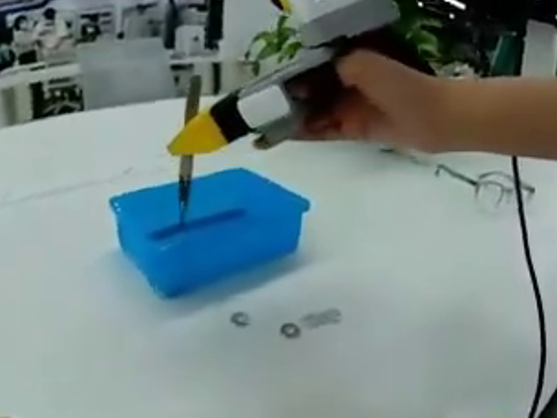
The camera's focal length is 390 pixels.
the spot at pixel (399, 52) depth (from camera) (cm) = 24.1
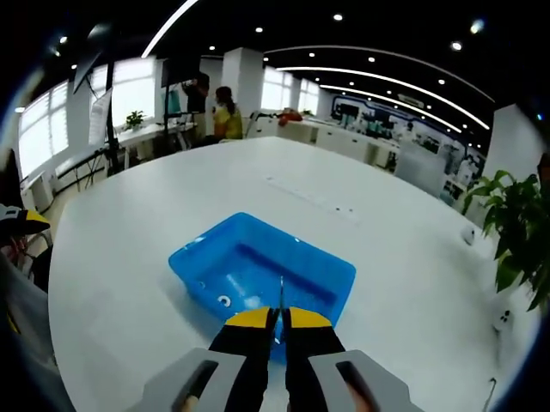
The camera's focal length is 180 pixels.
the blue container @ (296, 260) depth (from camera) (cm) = 21.5
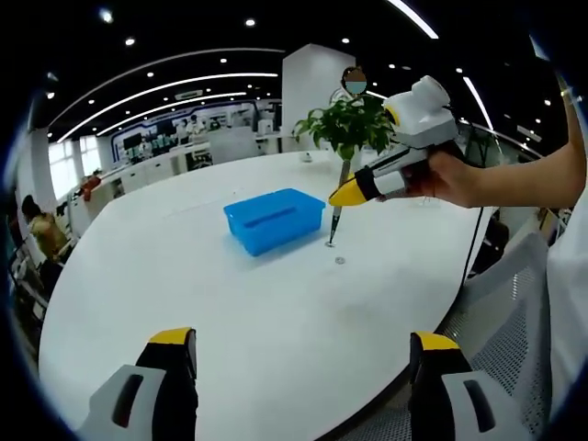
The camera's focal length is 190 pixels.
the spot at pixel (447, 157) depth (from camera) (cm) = 15.3
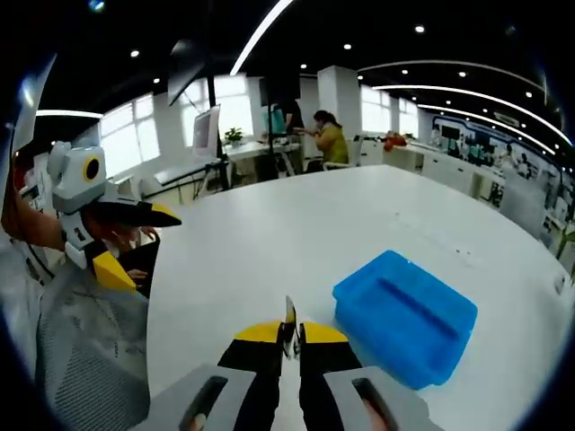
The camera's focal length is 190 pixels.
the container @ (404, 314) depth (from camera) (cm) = 20.3
